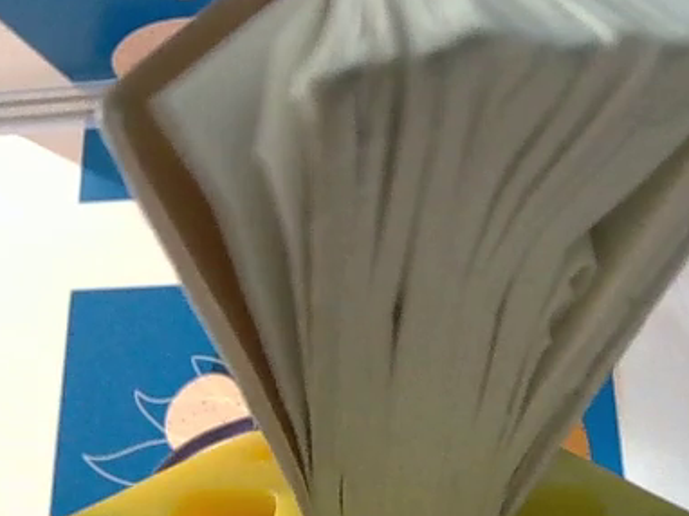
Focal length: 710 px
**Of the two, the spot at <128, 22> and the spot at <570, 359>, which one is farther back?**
spot at <128, 22>

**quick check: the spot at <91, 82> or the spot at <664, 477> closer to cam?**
spot at <664, 477>

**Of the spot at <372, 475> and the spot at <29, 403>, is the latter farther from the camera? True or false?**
true

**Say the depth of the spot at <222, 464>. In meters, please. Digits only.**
0.080

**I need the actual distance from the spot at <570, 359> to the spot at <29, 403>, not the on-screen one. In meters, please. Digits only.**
0.879

